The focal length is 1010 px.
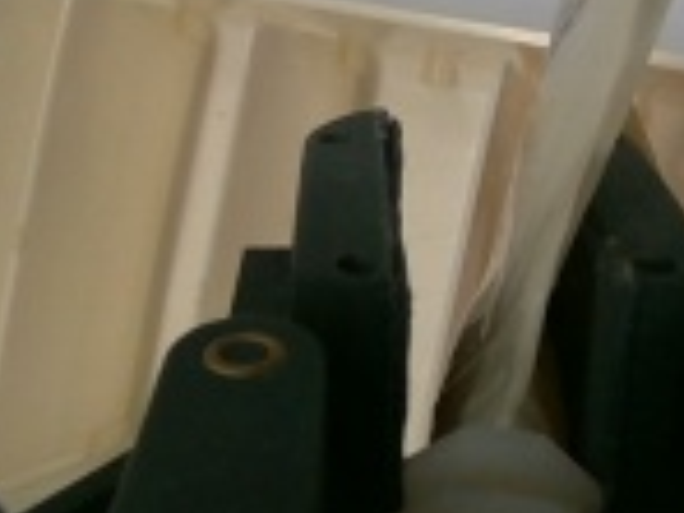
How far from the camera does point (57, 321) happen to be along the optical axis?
0.861 ft

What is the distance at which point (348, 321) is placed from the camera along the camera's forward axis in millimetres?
82

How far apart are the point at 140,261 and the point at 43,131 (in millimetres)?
59

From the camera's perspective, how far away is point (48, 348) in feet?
0.862

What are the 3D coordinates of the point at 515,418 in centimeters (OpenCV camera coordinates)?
(1.5, 1.4, 9.1)

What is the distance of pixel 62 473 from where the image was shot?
0.279 metres

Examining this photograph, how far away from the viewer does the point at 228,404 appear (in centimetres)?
7.1

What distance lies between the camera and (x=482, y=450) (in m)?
0.085

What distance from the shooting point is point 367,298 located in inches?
3.23

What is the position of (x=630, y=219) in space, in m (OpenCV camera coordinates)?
(0.026, -0.003, 0.089)

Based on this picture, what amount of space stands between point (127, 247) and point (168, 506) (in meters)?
0.226

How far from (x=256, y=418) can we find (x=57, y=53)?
0.188 meters

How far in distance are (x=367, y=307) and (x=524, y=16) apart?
7.71 inches

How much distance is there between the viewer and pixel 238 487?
0.063 metres

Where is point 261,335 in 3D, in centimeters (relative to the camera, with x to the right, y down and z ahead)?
(-0.6, 0.6, 7.9)

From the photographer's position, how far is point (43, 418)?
267 mm

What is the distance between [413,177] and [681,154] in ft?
0.227
